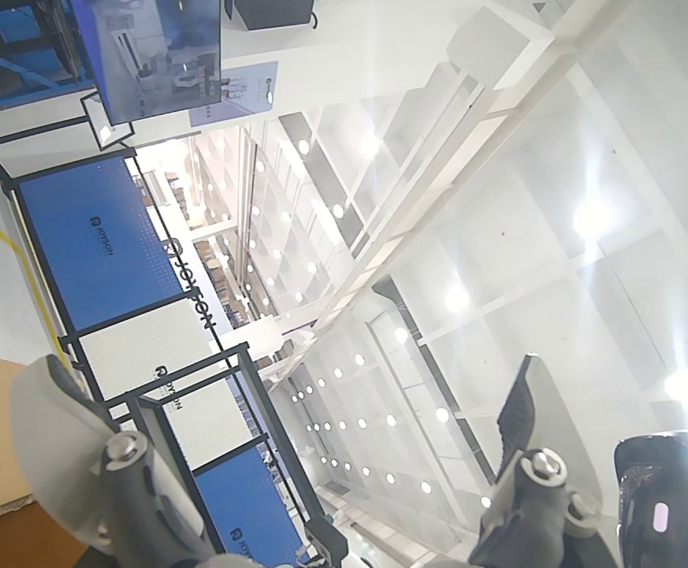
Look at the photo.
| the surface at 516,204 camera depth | 207 inches |
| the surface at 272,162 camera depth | 255 inches |
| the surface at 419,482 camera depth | 245 inches |
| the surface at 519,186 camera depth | 207 inches |
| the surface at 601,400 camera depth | 172 inches |
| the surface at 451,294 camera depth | 229 inches |
